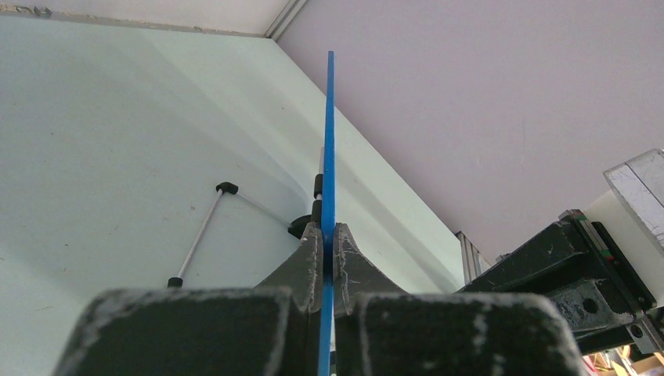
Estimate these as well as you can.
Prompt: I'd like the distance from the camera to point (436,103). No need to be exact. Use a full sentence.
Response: Point (436,103) appears at a camera distance of 32 inches.

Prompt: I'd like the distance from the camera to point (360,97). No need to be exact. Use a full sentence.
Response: Point (360,97) appears at a camera distance of 34 inches.

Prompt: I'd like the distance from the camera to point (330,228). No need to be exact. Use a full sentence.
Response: Point (330,228) appears at a camera distance of 5 inches.

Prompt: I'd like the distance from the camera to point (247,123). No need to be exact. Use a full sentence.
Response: Point (247,123) appears at a camera distance of 20 inches.

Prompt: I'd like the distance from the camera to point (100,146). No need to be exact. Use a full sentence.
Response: Point (100,146) appears at a camera distance of 12 inches.

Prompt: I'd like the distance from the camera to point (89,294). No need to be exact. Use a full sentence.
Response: Point (89,294) appears at a camera distance of 9 inches.

